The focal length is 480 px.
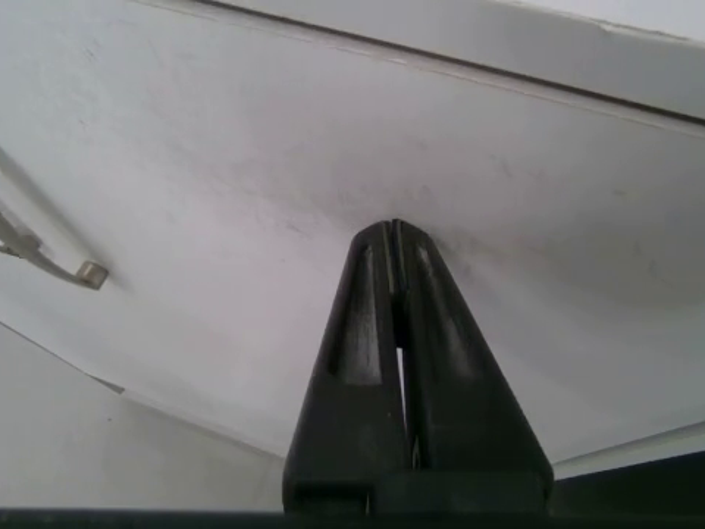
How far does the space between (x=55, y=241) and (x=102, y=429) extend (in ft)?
1.99

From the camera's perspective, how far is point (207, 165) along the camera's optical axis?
21.0 centimetres

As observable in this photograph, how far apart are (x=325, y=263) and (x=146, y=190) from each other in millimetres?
102

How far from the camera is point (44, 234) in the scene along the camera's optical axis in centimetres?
32.8

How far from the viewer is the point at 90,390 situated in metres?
0.84

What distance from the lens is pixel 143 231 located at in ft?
0.94

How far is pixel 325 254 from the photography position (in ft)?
0.75

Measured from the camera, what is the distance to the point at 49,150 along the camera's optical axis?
23.3 centimetres

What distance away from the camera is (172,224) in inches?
10.52

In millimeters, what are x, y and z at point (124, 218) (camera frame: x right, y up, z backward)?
(-134, 27, -279)

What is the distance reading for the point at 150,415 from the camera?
0.84 m

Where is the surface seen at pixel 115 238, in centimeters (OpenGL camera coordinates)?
(-15.2, 1.6, -30.6)

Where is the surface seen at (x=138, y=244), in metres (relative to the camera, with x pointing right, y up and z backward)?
(-0.136, 0.013, -0.304)

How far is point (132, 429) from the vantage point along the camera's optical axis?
81.9 centimetres

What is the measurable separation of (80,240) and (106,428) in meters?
0.63

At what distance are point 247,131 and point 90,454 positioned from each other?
32.13 inches

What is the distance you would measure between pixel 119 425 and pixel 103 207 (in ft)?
2.21
